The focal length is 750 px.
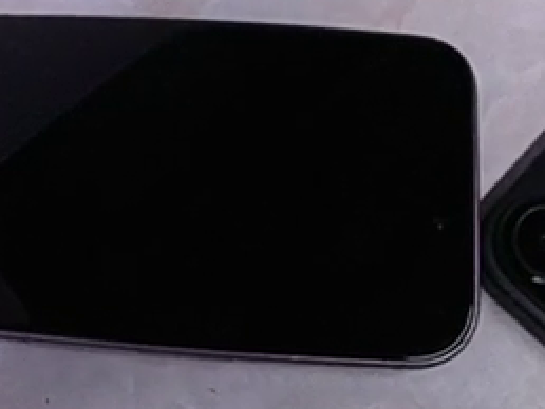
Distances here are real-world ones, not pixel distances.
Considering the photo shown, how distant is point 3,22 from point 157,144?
49 millimetres

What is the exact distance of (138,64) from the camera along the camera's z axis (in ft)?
0.513

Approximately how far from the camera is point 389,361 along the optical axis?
13.8 cm

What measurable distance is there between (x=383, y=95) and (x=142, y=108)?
0.050m

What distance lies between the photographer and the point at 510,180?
0.153 meters

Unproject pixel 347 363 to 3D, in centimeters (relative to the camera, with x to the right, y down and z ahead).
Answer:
(1.4, 3.1, 14.1)

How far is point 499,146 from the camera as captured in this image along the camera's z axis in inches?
6.21

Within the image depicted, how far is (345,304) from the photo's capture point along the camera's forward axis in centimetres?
14.0

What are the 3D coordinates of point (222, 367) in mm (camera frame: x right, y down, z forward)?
(-10, 32, 144)

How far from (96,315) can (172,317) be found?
15 millimetres

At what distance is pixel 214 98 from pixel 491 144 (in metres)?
0.061

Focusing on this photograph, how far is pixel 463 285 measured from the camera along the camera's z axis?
141 millimetres

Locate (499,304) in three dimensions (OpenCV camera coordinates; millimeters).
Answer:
(46, 21, 147)

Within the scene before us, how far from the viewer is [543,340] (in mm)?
143

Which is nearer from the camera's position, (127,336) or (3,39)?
(127,336)

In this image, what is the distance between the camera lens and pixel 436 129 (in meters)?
0.152

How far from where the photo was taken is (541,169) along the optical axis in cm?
15.1

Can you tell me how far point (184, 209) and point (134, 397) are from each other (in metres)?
0.038

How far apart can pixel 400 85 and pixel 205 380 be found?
73 millimetres
